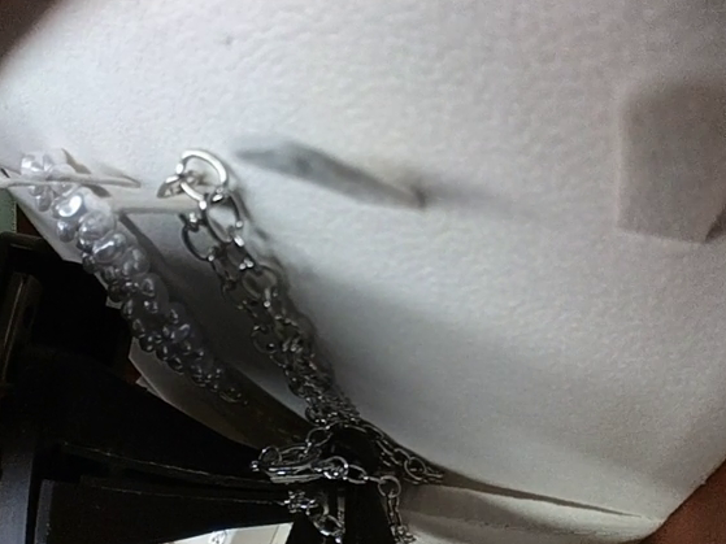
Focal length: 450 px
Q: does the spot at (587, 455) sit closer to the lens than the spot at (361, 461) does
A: Yes
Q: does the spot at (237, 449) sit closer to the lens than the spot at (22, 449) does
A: No
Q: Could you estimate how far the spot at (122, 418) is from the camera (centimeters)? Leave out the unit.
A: 8.4
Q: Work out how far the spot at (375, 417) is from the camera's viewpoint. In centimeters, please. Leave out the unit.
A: 8.9
